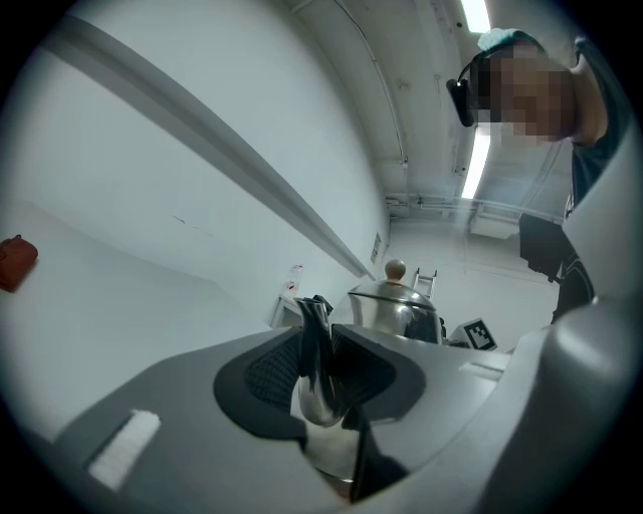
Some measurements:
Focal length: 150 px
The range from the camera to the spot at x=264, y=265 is 106.6 centimetres.
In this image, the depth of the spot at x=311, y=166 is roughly 105.4 centimetres.
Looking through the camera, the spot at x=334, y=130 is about 118.5 centimetres away.
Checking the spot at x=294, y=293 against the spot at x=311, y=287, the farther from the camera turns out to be the spot at x=311, y=287.
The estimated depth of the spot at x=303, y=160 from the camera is 97.7 centimetres.
